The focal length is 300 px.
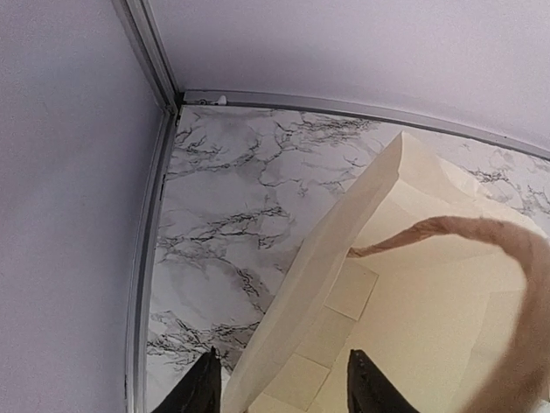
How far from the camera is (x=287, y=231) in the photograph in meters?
0.39

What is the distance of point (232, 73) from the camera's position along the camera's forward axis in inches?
16.19

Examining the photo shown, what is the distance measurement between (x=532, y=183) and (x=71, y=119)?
72.9 centimetres

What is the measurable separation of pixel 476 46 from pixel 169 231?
0.48 meters

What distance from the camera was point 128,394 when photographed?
327mm

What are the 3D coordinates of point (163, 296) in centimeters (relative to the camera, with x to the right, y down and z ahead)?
(-14.8, 11.7, 35.8)

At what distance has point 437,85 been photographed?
37.7 centimetres

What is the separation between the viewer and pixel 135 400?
32.2 cm

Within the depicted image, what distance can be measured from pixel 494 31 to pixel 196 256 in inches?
19.09

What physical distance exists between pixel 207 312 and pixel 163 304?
62 mm

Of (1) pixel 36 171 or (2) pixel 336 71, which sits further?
(2) pixel 336 71

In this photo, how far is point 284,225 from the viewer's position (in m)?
0.39

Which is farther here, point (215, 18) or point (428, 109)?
point (428, 109)

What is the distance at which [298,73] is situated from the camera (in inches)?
15.73

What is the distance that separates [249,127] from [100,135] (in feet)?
0.70

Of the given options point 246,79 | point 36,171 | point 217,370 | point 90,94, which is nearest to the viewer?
point 217,370

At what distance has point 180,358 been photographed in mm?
335

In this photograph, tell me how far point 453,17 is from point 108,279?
0.53 m

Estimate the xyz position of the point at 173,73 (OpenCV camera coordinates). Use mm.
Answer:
(-158, -206, 410)

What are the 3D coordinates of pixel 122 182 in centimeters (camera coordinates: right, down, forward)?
(-20.4, -3.3, 36.0)

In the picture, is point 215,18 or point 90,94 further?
point 215,18

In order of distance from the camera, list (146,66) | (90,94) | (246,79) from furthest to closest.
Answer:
(246,79)
(146,66)
(90,94)

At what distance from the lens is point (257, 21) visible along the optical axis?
30.9 cm
